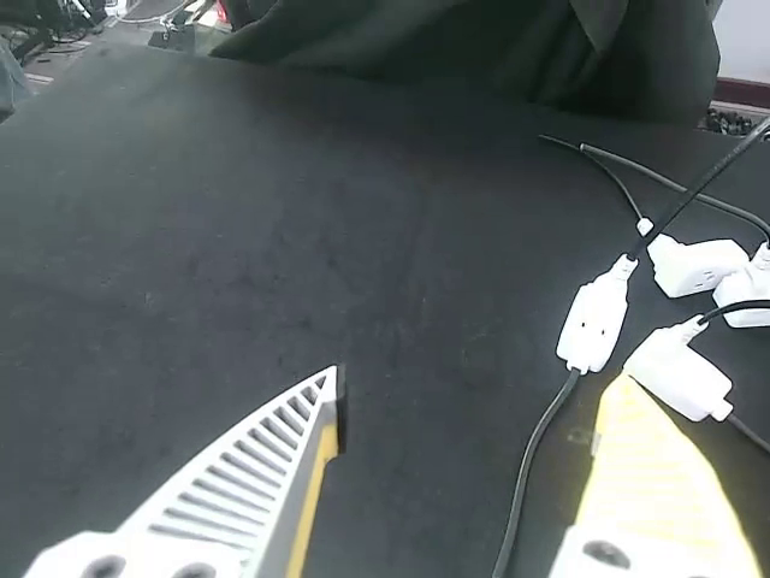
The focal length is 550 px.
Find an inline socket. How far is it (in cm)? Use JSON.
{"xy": [592, 329], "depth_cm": 30.7}
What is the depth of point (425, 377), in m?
0.315
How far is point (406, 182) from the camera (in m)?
0.393
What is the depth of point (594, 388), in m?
0.311
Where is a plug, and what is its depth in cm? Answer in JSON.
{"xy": [680, 375], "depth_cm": 29.7}
